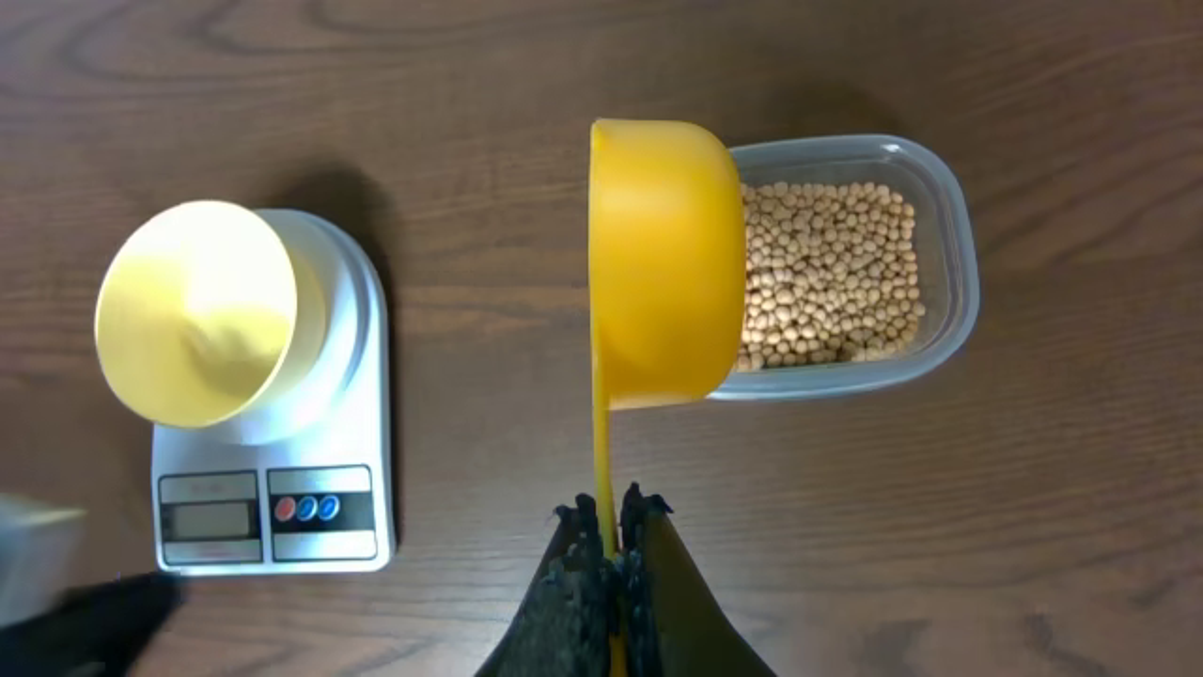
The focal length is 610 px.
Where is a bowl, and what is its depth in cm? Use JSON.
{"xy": [198, 309], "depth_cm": 35.7}
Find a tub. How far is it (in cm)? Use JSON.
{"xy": [950, 245], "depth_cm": 27.2}
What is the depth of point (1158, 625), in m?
0.30
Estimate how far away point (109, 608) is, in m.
0.28
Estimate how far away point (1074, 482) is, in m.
0.31
